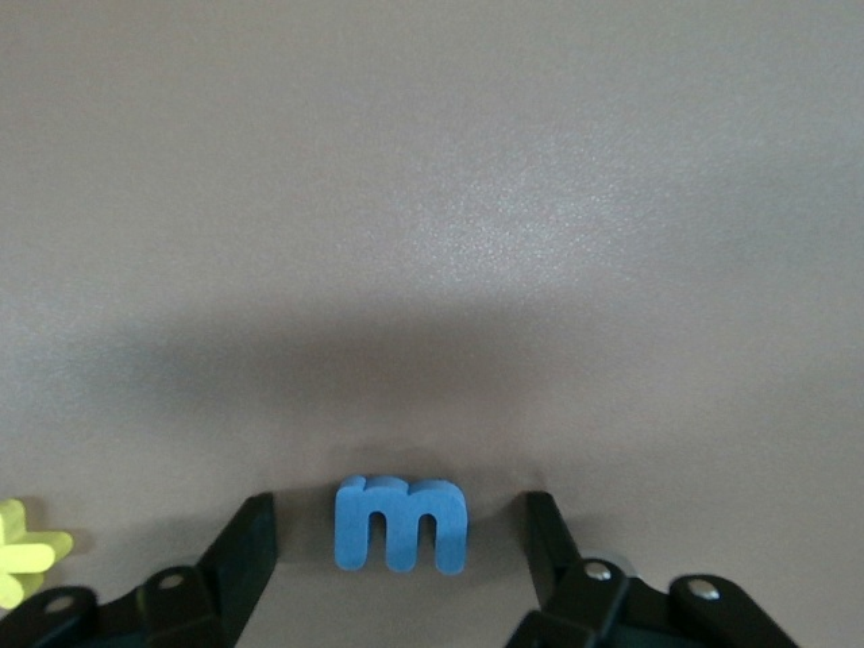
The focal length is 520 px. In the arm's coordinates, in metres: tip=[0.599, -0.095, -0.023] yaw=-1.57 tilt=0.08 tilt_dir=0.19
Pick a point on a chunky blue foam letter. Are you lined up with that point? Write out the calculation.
Chunky blue foam letter: pixel (388, 496)
Spot straight below the gripper: (400, 516)
Error right in the picture ~ -0.001 m
Error up in the picture ~ 0.015 m
Picture right, in the arm's axes = (cos(yaw), sin(yaw)) = (cos(-1.57), sin(-1.57)) = (0.001, -1.000)
Picture up, in the arm's axes = (-sin(yaw), cos(yaw)) = (1.000, 0.001)
Move = error right * picture right + error up * picture up = -0.001 * (0.001, -1.000) + 0.015 * (1.000, 0.001) = (0.015, 0.001) m
Goal = tip + move = (0.599, -0.095) + (0.015, 0.001) = (0.614, -0.094) m
Length of the move = sqrt(0.015**2 + 0.001**2) = 0.015 m
Lined up (within 0.02 m)? 0.015 < 0.02, so yes
